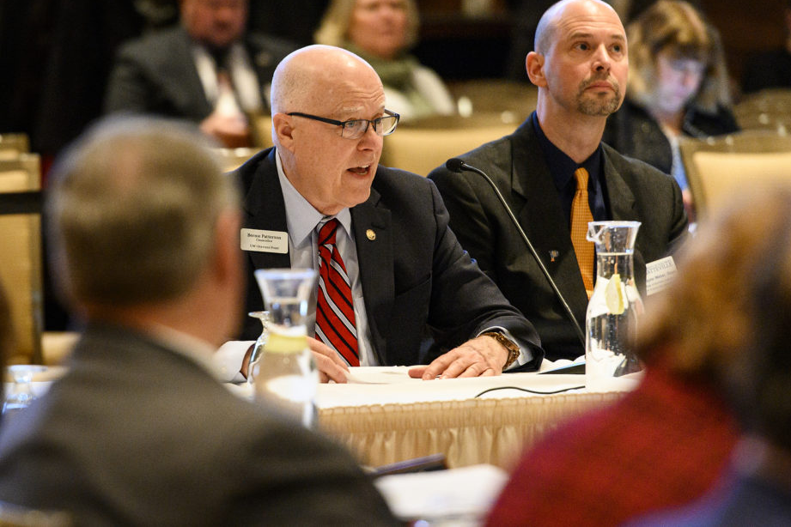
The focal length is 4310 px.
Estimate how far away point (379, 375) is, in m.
6.555
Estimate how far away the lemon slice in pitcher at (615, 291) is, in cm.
643.3
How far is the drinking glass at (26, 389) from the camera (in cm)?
631.9
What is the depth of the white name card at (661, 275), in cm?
659.9
